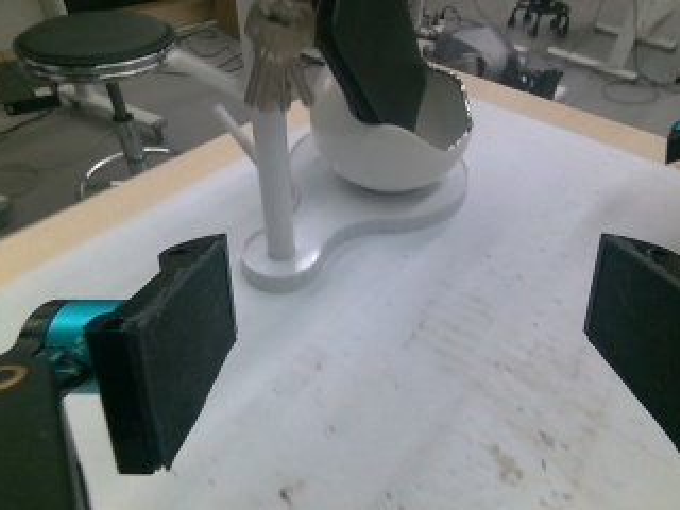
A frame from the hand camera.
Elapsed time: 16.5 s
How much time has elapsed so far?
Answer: The elapsed time is 16.5 seconds.
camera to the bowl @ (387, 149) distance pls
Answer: Approx. 33.5 cm.
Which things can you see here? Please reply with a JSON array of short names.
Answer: ["gripper fingers", "white table", "white stand", "white bowl", "dark flat object", "keys", "stool", "cables"]
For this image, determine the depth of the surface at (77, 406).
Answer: Approx. 26.3 cm.
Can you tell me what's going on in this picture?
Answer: A robot gripper with two dark fingers is open over a white tabletop, facing a white stand that has a post with keys hanging on it and a bowl holding a dark object.
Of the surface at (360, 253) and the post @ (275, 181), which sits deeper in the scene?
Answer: The surface at (360, 253).
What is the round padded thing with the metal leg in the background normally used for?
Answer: Sitting on
